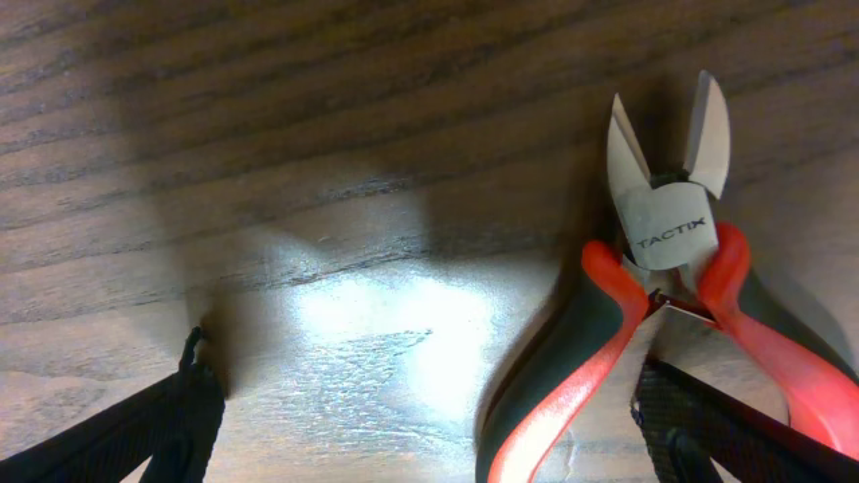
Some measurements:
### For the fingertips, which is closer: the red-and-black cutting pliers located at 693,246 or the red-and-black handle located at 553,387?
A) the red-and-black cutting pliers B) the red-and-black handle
B) the red-and-black handle

